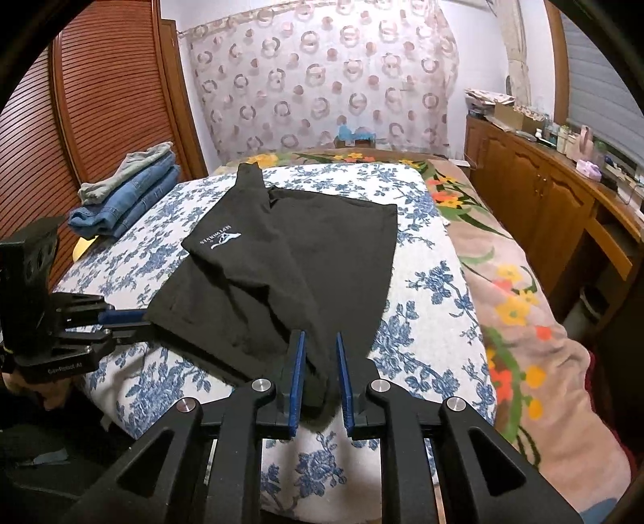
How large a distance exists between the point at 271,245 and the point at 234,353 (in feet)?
0.35

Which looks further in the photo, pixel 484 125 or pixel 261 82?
pixel 261 82

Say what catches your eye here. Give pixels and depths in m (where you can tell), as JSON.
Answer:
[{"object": "wooden cabinet", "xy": [535, 194]}, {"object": "flowered blanket", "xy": [515, 306], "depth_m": 0.442}, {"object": "patterned curtain", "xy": [322, 85], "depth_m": 1.570}]

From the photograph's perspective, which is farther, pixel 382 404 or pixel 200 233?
pixel 200 233

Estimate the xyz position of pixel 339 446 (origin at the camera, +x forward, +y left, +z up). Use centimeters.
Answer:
(13.1, -1.2, -10.7)

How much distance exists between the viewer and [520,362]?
1.141 ft

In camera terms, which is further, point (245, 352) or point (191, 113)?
point (191, 113)

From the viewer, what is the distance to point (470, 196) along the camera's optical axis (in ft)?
2.81

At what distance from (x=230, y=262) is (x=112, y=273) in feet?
0.79

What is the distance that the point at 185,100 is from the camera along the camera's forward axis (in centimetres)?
160.0

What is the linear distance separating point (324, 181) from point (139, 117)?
114.0 centimetres

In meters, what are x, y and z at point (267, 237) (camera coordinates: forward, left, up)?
(0.237, 0.052, 0.037)

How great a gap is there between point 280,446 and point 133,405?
13.2cm

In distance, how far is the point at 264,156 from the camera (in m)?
1.39

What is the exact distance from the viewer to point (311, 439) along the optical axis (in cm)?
13.6

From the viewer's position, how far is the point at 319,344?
0.508 feet

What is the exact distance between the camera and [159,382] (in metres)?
0.16

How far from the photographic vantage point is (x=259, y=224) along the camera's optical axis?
0.25 metres
